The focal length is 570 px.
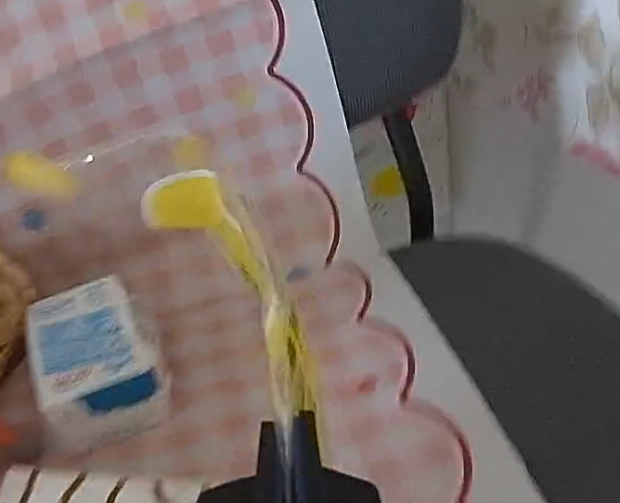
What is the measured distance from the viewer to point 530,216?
25.40 inches

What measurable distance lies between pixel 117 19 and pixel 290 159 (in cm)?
14.7

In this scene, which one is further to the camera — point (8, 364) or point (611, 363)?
point (8, 364)

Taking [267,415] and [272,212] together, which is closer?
[267,415]

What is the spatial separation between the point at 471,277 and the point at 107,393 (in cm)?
22.4

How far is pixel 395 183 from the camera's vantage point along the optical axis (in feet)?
1.428

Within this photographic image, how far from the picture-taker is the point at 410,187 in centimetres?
42.3

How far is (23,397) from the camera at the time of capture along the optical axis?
32.1cm

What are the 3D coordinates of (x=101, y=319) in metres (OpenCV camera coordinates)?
(-0.128, 0.041, 0.332)

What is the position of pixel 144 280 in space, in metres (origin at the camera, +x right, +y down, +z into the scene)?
(-0.118, 0.020, 0.395)

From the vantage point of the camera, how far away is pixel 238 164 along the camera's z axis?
0.380 m

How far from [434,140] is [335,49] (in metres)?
0.417

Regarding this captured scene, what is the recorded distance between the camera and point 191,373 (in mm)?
329

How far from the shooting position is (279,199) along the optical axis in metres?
0.397

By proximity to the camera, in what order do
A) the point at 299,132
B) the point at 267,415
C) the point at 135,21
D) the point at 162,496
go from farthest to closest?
the point at 299,132
the point at 135,21
the point at 267,415
the point at 162,496

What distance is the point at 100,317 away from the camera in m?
0.334

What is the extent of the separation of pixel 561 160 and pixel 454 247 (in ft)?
0.871
